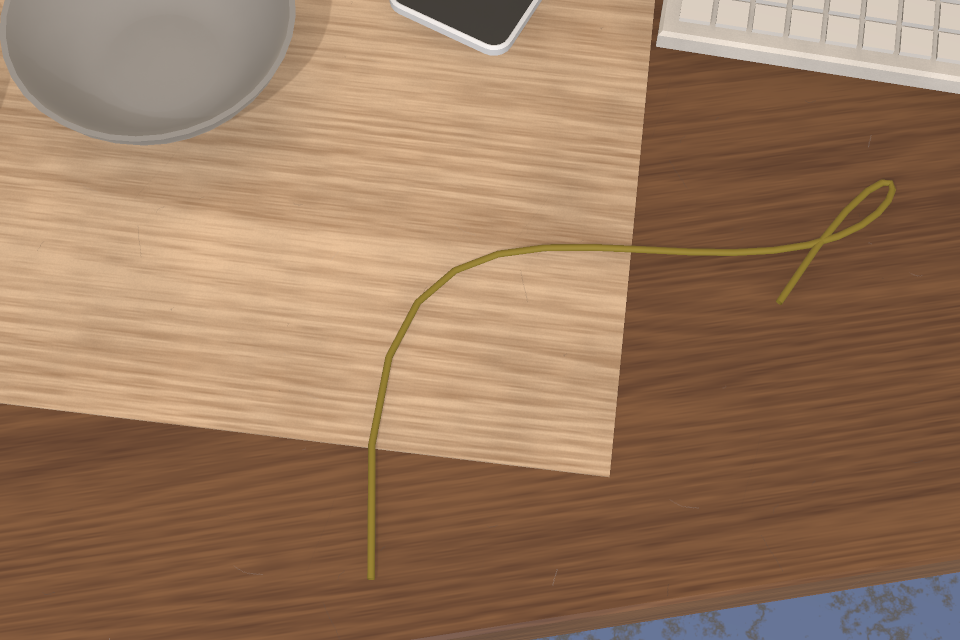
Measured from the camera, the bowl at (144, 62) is 31.5 inches away.
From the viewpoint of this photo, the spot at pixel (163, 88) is 31.2 inches away.
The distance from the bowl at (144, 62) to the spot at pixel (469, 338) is 9.0 inches.
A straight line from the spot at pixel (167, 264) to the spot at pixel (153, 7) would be 6.0 inches long.
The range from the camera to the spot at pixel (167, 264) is 29.7 inches.
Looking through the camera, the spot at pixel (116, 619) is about 26.8 inches away.
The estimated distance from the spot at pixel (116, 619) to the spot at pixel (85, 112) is 10.1 inches.
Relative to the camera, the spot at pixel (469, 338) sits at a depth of 29.1 inches.
